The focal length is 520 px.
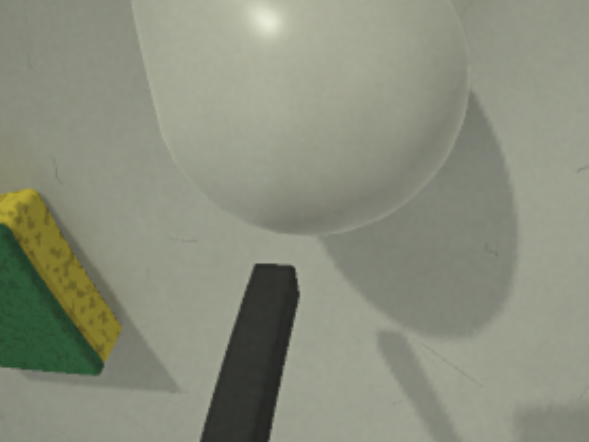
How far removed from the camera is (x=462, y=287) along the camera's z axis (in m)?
0.157

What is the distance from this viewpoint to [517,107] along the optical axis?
0.117 metres

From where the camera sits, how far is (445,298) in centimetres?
16.2

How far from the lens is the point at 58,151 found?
15.9 centimetres

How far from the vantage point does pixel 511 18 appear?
0.340 feet

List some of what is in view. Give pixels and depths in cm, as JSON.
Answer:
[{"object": "bulb", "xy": [268, 37], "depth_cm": 6.7}]

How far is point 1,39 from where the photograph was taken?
0.137 meters

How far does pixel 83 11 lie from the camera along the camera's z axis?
127 millimetres
